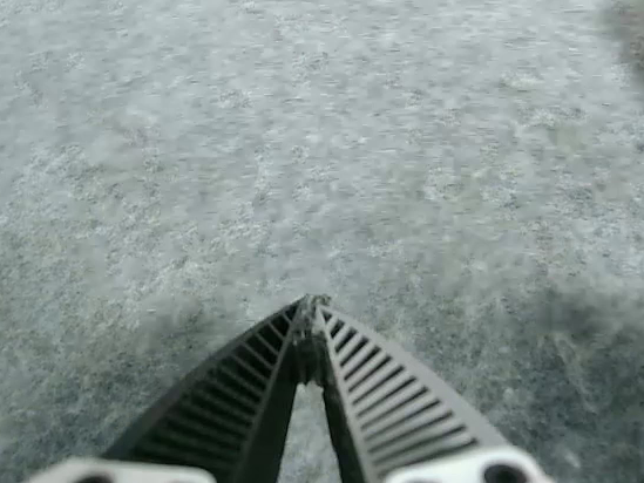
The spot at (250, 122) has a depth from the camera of twenty-five centimetres.
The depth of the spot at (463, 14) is twenty-eight centimetres.
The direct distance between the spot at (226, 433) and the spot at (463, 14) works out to twenty-six centimetres.
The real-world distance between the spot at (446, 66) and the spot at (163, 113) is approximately fourteen centimetres.
